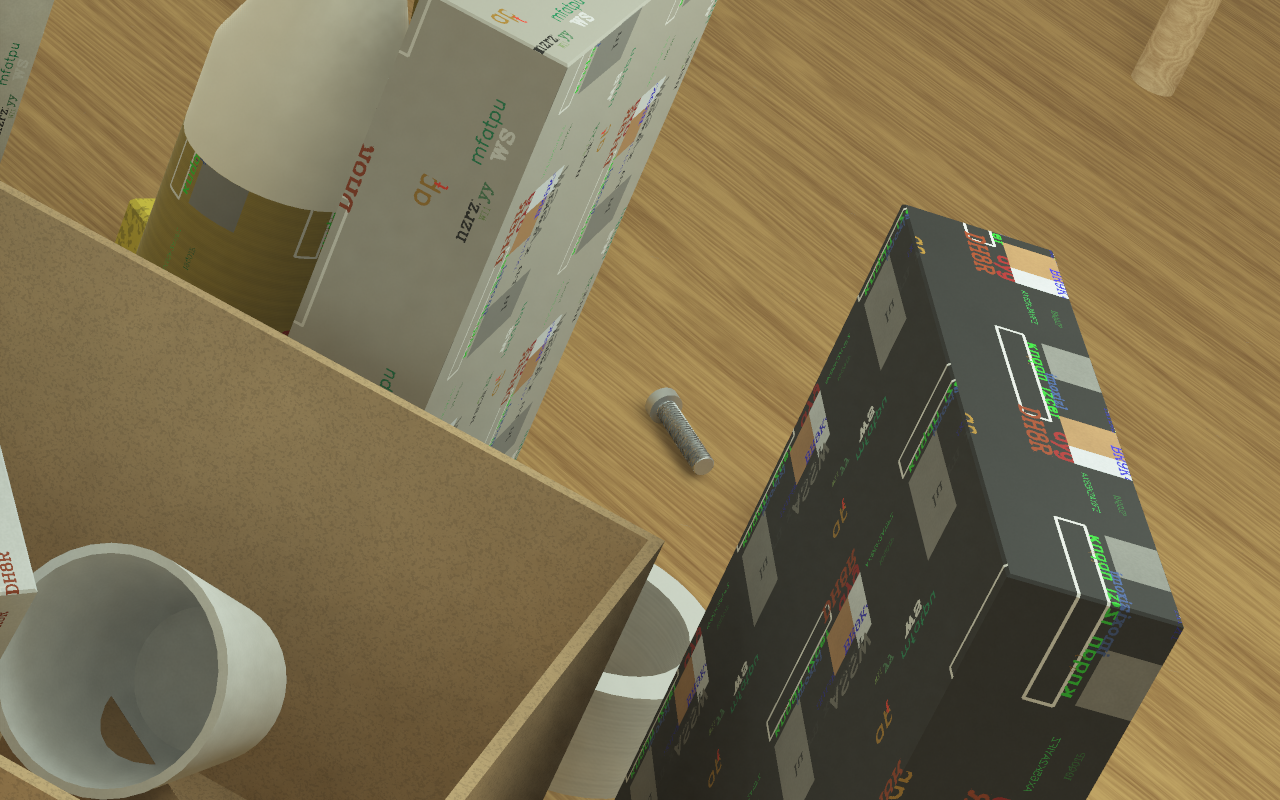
### Length of the straight line joining the cup at 139,661 and the bolt at 679,428?
approx. 17.4 inches

### Length of the straight line joining pixel 173,304 and pixel 1019,772?
approx. 13.5 inches

### Length of the straight line joining pixel 223,623 and pixel 1221,607?
approx. 26.8 inches

